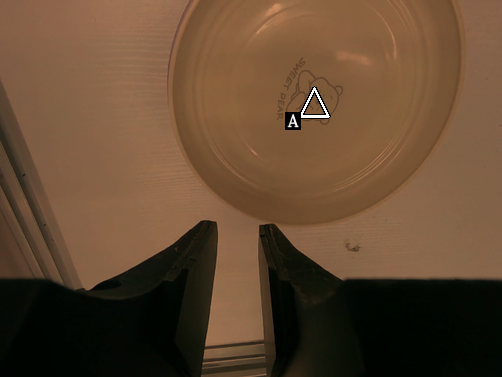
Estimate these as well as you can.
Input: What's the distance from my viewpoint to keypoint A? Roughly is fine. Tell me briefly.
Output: About 224 millimeters.
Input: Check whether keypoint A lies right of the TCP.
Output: Yes.
